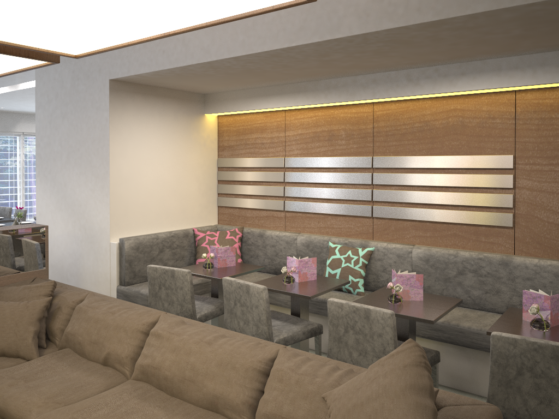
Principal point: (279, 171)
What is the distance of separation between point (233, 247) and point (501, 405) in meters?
2.28

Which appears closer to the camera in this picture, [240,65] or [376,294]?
[376,294]

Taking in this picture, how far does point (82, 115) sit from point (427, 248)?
3120mm

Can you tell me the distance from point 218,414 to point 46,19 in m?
1.67

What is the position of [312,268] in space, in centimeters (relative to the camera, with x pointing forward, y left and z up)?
(339, -23, -68)

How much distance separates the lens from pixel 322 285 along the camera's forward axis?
3.24 metres

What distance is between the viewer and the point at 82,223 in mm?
4301

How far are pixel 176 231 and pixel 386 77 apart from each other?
2310 mm

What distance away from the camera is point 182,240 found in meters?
4.46

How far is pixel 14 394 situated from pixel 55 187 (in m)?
2.64

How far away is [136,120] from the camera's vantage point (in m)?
4.25

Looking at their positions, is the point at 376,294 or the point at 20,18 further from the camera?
the point at 376,294

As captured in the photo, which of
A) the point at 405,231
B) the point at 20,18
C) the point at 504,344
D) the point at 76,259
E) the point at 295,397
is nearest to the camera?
the point at 20,18

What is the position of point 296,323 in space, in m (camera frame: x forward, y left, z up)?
(3.05, -0.11, -0.96)

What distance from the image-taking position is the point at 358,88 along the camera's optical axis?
3859 mm

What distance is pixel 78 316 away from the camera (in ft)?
9.10

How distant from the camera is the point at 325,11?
2.76 meters

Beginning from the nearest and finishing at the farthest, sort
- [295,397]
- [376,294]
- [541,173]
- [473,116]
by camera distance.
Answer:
[295,397] → [376,294] → [541,173] → [473,116]

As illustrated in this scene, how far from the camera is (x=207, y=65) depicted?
3474 mm

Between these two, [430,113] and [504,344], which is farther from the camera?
[430,113]

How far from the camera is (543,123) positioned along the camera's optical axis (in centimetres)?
324

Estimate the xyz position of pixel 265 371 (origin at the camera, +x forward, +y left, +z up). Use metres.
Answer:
(2.04, 0.06, -0.85)

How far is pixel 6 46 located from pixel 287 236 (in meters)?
2.90
